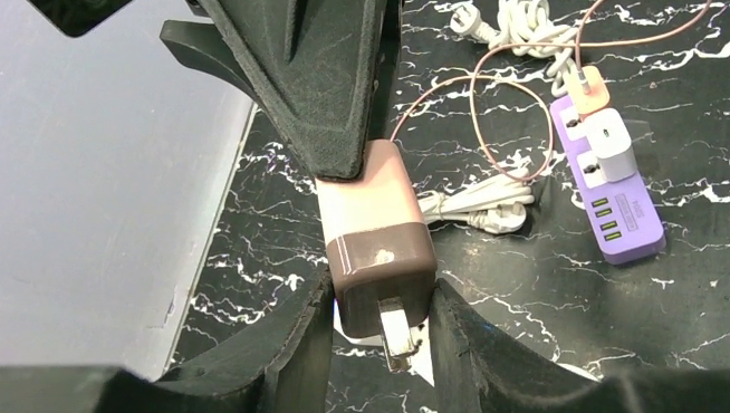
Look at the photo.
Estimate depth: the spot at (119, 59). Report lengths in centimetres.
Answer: 62.8 cm
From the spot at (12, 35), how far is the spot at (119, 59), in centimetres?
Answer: 11.2 cm
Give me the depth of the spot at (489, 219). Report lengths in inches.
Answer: 17.8 in
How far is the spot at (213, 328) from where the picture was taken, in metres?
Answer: 0.644 m
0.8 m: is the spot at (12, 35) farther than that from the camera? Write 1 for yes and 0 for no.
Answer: 0
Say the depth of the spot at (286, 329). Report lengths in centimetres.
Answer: 9.7 cm
